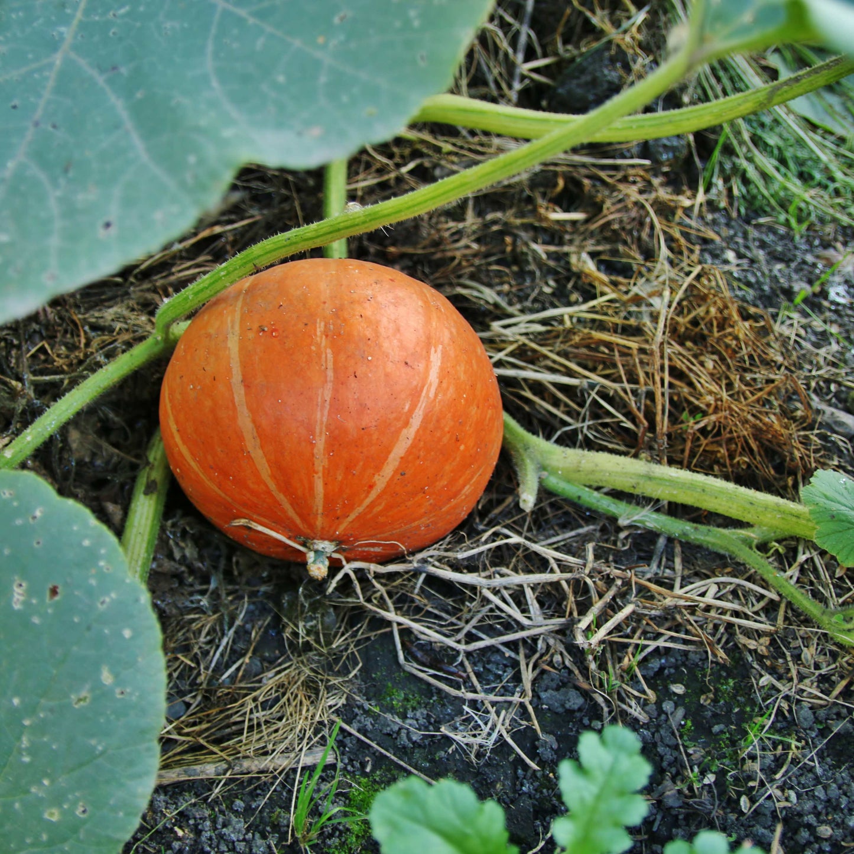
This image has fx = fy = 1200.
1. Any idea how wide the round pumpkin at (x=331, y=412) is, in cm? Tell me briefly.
Close to 18.2 cm.
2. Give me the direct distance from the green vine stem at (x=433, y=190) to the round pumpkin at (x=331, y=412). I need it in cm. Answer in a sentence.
My estimate is 12.5 cm.
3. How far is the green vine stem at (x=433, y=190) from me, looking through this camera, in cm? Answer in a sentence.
The depth is 59.7 cm.
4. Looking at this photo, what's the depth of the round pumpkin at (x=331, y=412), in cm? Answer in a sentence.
The round pumpkin at (x=331, y=412) sits about 62.2 cm away.
